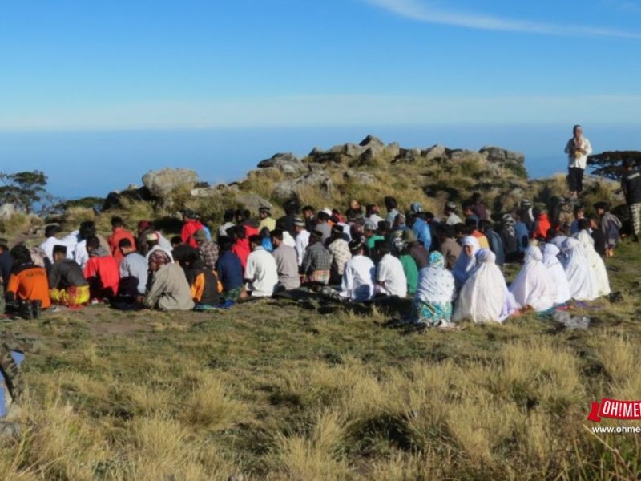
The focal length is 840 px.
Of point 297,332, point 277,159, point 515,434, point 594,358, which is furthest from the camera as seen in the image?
point 277,159

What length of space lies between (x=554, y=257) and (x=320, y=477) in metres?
8.27

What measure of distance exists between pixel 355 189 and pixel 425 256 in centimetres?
1106

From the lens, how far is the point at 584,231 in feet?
50.9

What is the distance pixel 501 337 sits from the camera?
10951 millimetres

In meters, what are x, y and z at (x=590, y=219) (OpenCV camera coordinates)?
(5.96, -0.47, 18.87)

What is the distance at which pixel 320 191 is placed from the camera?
83.1 feet

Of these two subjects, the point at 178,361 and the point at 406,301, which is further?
the point at 406,301

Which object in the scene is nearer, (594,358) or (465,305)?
(594,358)

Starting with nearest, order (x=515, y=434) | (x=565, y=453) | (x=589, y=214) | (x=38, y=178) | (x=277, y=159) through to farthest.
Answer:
1. (x=565, y=453)
2. (x=515, y=434)
3. (x=589, y=214)
4. (x=277, y=159)
5. (x=38, y=178)

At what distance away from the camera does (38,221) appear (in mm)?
26451

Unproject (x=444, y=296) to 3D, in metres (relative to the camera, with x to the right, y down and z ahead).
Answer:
(1.67, 0.75, 11.45)

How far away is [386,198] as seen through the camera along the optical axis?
19.3 metres

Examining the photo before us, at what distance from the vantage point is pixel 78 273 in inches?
505

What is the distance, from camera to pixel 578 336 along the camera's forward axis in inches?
428

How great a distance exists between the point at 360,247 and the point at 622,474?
897cm

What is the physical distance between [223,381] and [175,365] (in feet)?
3.21

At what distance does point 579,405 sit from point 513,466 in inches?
100.0

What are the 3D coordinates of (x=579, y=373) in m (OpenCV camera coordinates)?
(2.71, 1.39, 8.92)

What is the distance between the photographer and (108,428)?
697 centimetres

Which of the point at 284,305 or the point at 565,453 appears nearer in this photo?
the point at 565,453

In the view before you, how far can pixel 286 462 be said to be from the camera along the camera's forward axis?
6.04 metres

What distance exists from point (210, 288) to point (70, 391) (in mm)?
5328
